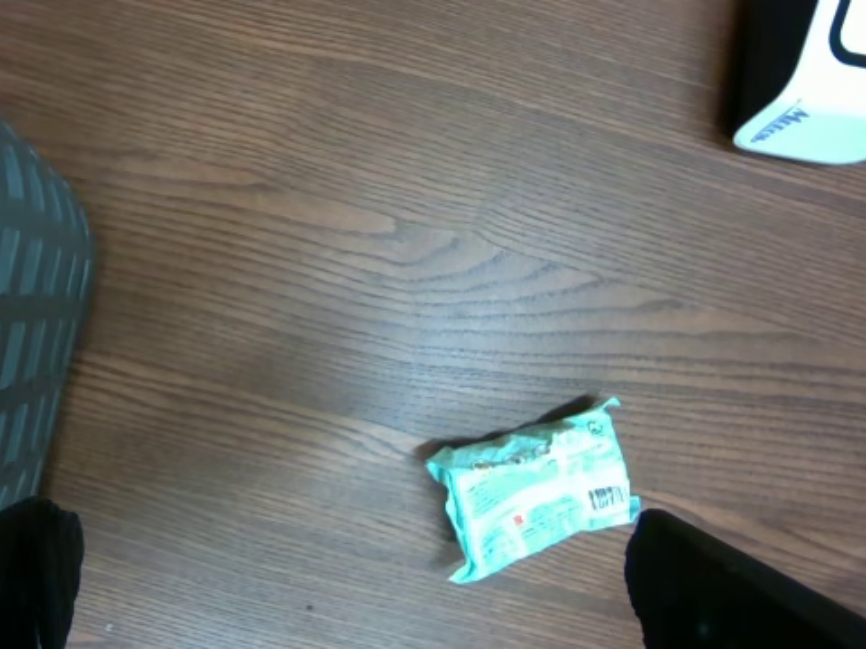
For a straight-on approach to the white barcode scanner, what lateral and vertical repositioning does the gripper need first, in metres? Round it. Answer in JSON. Positive means right and up. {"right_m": 0.26, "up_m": 0.04}
If the hand keeps moving straight where it points, how far until the fingertips are level with the white barcode scanner, in metres? Round it. Answer in JSON. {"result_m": 0.26}
Estimate the left/right move needed to align the gripper with the teal pack. (Unit: metres) Round it. Answer in JSON. Positive means right. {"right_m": 0.11}
If the end effector travels 0.4 m straight along where it's pointed, does it stop short of the teal pack? Answer in JSON. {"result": false}
